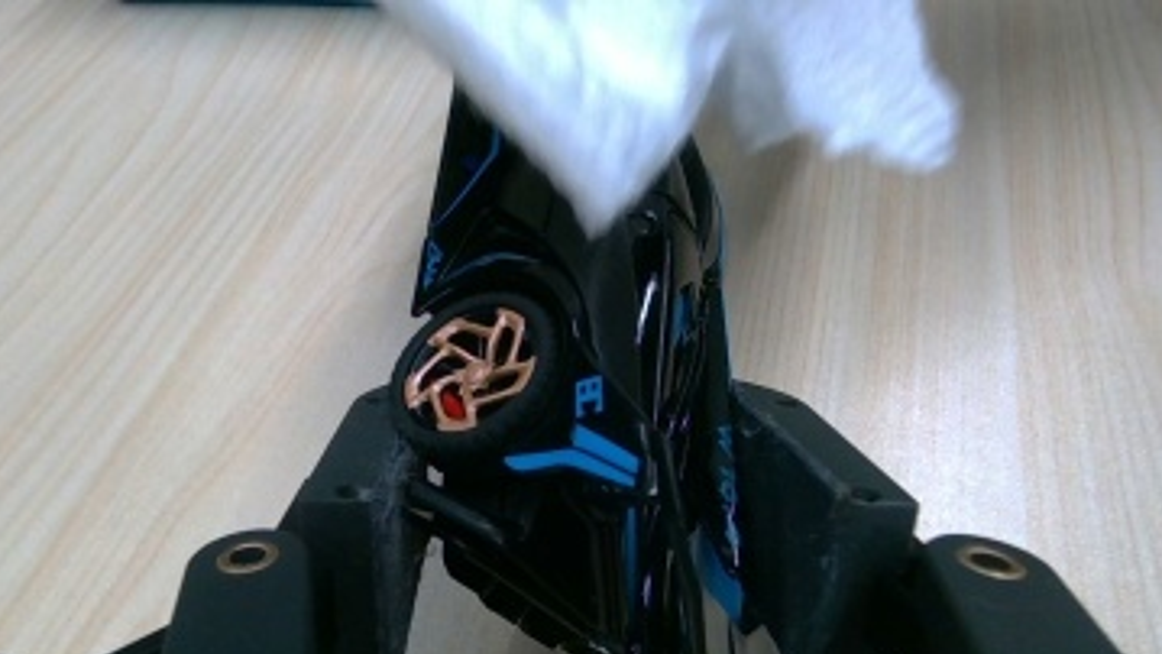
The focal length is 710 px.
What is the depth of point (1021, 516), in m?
0.125
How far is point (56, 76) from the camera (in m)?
0.253
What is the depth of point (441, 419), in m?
0.081
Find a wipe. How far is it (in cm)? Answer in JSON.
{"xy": [593, 72], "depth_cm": 7.7}
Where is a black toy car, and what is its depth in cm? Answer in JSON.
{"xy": [561, 377], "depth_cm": 7.8}
